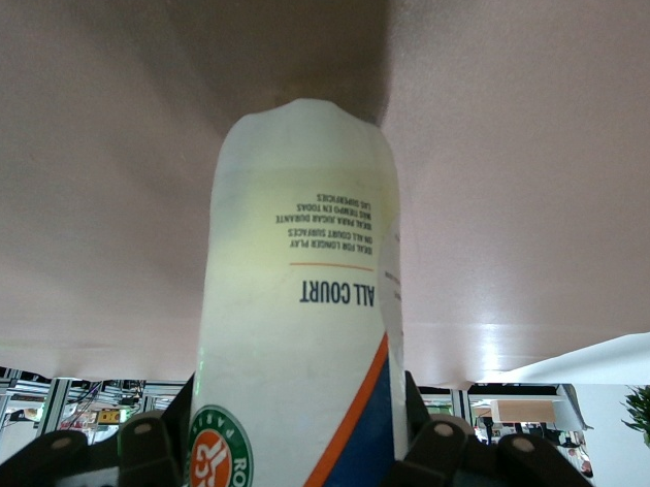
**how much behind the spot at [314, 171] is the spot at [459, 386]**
97.8 cm.

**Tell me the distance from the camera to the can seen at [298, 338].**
11.4 cm.

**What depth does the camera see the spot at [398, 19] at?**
12.7 cm.

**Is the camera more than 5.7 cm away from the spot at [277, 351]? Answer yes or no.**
Yes.

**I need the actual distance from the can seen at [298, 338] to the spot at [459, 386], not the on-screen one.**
112.9 cm.

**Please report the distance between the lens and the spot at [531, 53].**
13.7 cm.

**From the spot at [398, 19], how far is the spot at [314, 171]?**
5.5 cm.

